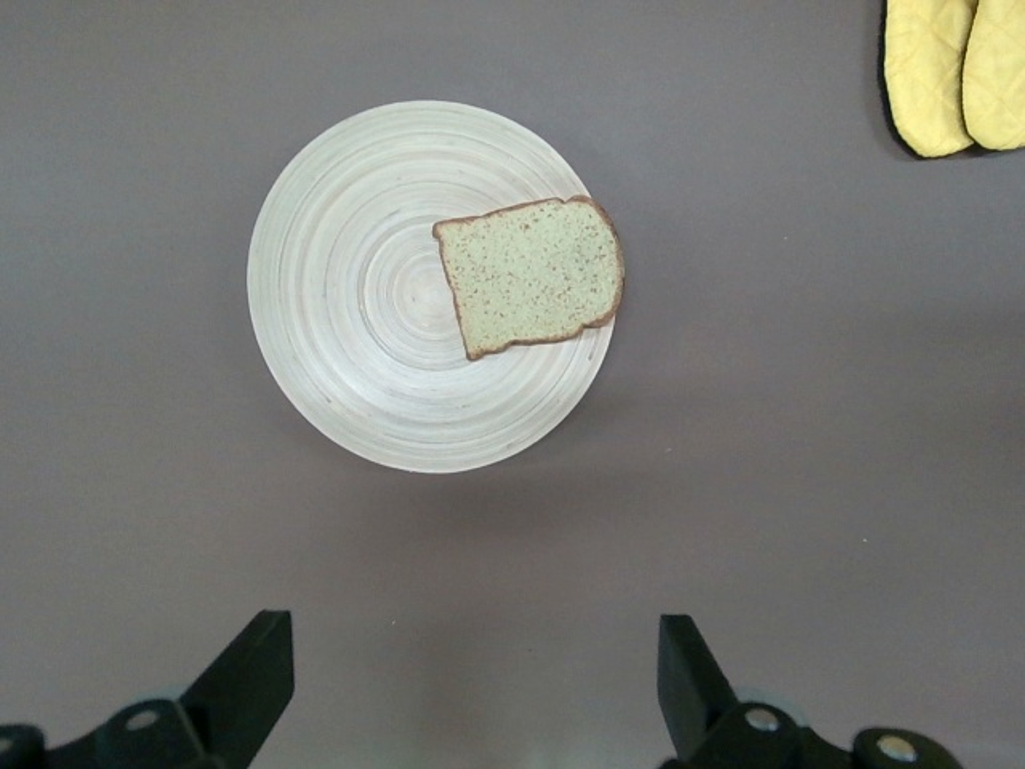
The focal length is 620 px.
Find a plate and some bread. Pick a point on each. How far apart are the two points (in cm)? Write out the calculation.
Plate: at (349, 297), depth ~ 52.8 cm
Bread: at (532, 268), depth ~ 49.3 cm
Difference across the image ~ 15.6 cm
Depth difference = 52.8 - 49.3 = 3.5 cm
Straight-line distance = sqrt(difference across the image**2 + depth difference**2) = sqrt(15.6**2 + 3.5**2) = 16.0 cm
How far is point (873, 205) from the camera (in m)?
0.517
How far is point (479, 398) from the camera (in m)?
0.538
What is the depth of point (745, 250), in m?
0.527
